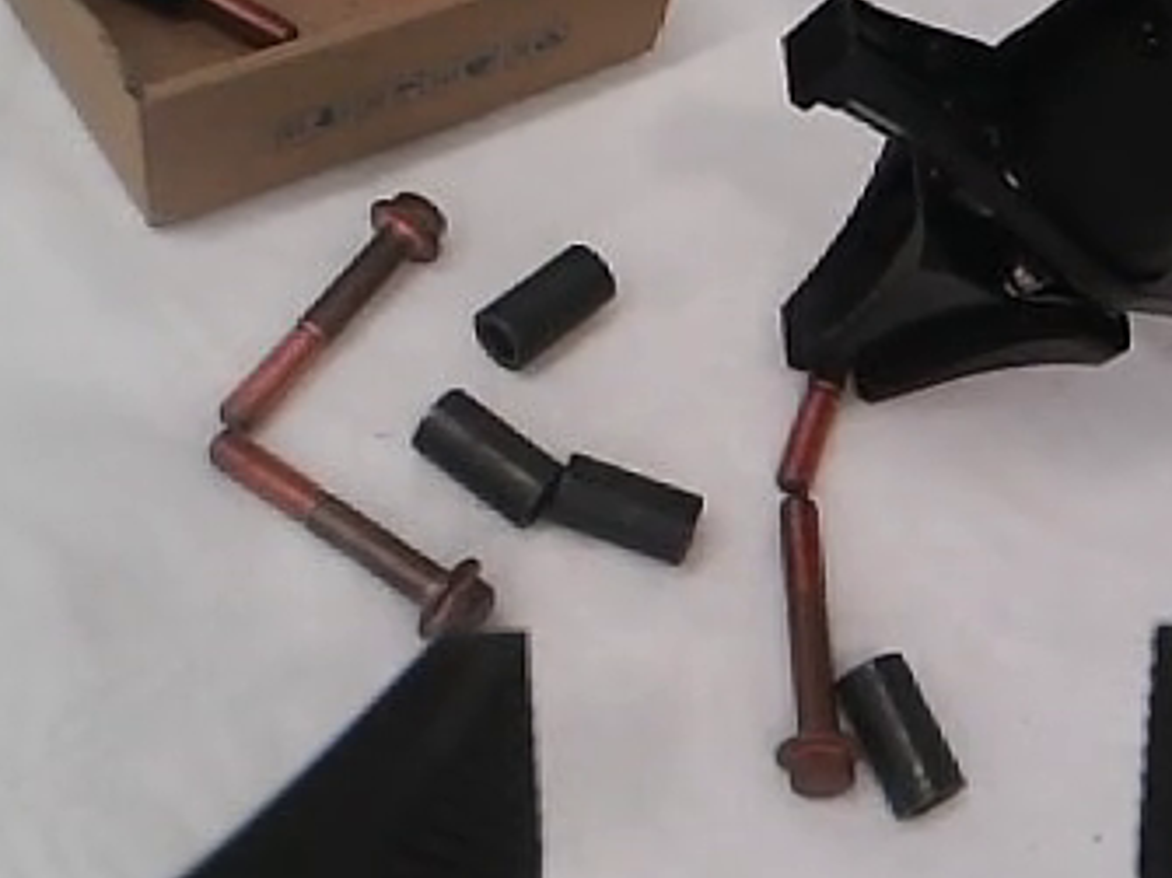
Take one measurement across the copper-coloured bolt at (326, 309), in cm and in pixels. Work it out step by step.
Actual span: about 7.4 cm
Opposite edges: (221, 415), (431, 205)
Span in pixels = sqrt((431 - 221)^2 + (415 - 205)^2) = 297 px
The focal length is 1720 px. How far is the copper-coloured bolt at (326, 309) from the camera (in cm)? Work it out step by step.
Depth = focal length * actual span / span in pixels = 1720 * 7.4 / 297 = 42.9 cm
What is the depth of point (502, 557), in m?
0.413
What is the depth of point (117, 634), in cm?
37.8
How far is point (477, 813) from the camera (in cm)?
10.1
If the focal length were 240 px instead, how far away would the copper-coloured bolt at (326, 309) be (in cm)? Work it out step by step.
Depth = focal length * actual span / span in pixels = 240 * 7.4 / 297 = 6.0 cm
